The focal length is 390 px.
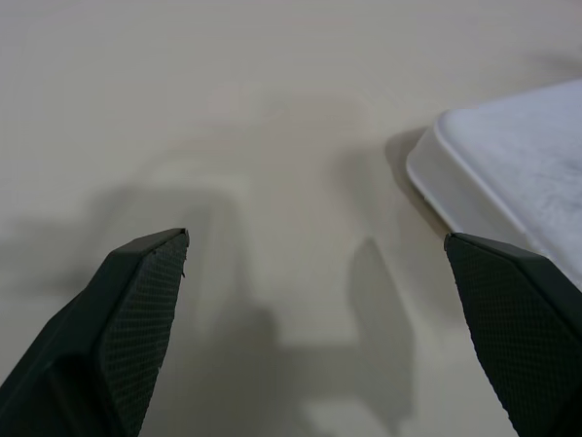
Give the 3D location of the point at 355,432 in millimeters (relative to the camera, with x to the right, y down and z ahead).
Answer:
(18, 60, 106)

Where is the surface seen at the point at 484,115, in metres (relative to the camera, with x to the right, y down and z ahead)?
(0.073, -0.039, 0.144)

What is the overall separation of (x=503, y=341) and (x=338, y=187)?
0.089 m

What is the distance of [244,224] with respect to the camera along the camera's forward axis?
137 mm

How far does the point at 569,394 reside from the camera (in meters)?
0.059

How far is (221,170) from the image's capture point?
0.485 ft

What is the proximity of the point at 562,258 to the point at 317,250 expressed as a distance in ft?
0.246

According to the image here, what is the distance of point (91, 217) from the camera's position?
0.128 m

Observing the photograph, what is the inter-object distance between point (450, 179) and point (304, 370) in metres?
0.085

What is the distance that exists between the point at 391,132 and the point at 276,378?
0.387 ft

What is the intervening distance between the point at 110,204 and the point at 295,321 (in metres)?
0.075

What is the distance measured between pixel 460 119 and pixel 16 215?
0.515 feet

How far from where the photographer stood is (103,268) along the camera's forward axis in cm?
7.2

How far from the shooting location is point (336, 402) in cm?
10.9

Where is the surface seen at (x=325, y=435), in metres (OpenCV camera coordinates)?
(0.009, 0.060, 0.104)

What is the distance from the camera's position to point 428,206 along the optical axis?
155 mm

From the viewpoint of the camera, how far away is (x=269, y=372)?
0.363ft

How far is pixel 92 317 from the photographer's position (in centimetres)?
6.1

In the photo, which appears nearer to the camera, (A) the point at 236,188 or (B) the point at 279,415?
(B) the point at 279,415
